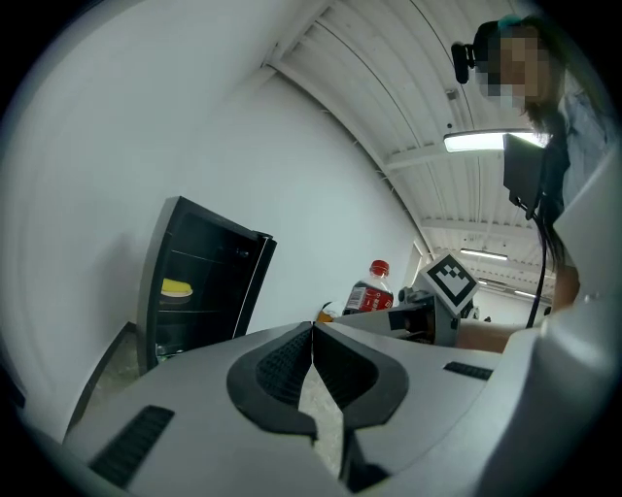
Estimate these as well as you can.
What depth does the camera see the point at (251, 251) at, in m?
about 0.63 meters
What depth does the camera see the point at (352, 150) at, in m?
about 1.71 meters
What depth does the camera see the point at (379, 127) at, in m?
about 1.49 meters
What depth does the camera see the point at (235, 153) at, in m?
about 0.98 meters
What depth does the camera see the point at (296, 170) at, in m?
about 1.31 meters
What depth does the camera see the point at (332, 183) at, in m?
about 1.57 meters
